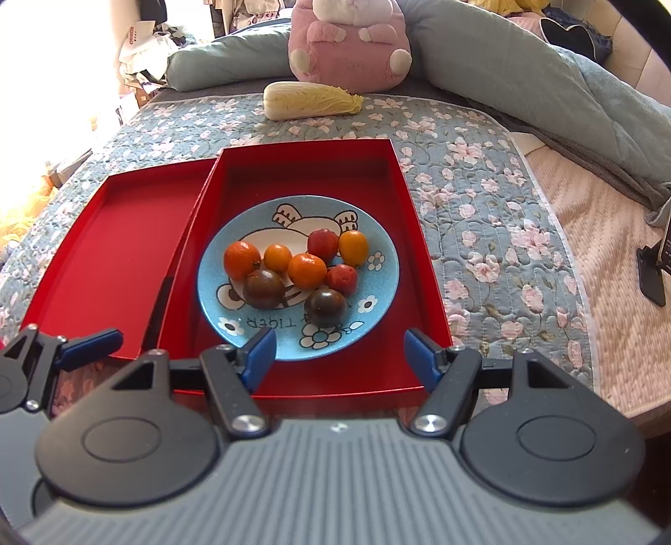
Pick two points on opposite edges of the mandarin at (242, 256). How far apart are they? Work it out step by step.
True span ~ 4.2 cm
Edge pixels: (225, 272), (255, 246)
Apparent span = sqrt((255 - 225)**2 + (272 - 246)**2) = 40 px
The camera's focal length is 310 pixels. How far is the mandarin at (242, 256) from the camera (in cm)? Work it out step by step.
Depth = focal length * true span / apparent span = 310 * 4.2 / 40 = 32.5 cm
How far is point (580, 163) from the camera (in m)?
0.51
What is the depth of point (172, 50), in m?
1.58
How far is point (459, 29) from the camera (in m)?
0.59
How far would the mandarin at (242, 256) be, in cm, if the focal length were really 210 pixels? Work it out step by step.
Depth = focal length * true span / apparent span = 210 * 4.2 / 40 = 22.1 cm
